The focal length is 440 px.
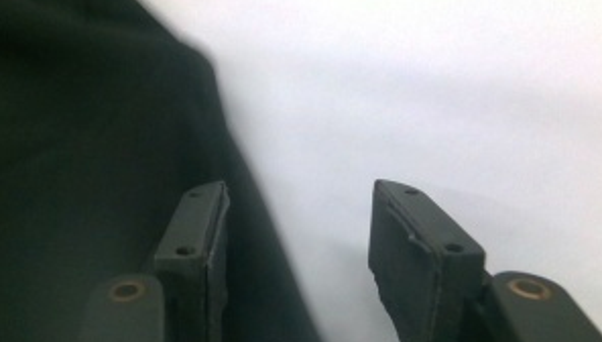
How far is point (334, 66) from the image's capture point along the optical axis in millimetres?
168

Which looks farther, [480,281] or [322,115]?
[322,115]

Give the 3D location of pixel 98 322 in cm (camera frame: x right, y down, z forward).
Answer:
(-2.8, 2.1, 5.8)

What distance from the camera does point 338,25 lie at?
6.90 inches

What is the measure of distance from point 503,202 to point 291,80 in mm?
83

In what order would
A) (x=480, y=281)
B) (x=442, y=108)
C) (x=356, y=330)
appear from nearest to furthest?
(x=480, y=281) → (x=356, y=330) → (x=442, y=108)

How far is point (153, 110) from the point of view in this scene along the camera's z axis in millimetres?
164

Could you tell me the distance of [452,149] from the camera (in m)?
0.15

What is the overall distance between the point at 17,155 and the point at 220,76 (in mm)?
82

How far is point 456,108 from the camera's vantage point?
6.09 inches

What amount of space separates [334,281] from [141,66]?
0.11 metres

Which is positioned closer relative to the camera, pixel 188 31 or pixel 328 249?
pixel 328 249

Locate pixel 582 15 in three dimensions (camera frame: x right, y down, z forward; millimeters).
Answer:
(98, -54, 166)

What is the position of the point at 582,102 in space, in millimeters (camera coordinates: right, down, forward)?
(89, -22, 150)

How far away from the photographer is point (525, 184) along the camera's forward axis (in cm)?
14.0

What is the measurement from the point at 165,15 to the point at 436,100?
0.387ft

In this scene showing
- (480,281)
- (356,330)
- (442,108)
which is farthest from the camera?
(442,108)

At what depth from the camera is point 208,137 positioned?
0.509ft

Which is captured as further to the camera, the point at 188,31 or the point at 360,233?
the point at 188,31

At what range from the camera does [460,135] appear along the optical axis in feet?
0.49

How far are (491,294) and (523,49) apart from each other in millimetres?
121

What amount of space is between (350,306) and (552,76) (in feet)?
0.34

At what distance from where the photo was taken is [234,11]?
0.605 ft
